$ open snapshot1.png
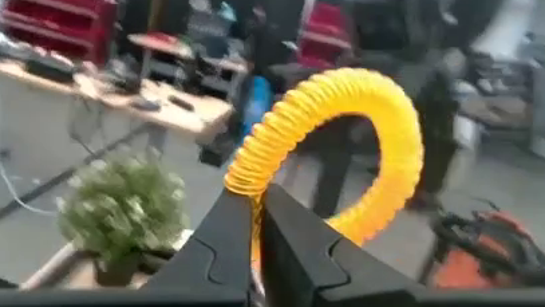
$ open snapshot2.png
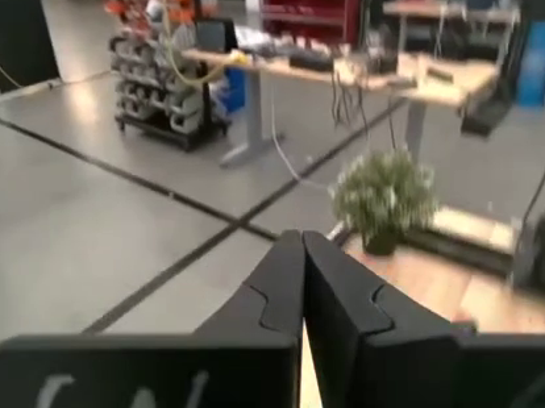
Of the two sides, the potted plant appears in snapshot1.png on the left.
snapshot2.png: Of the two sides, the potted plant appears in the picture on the right.
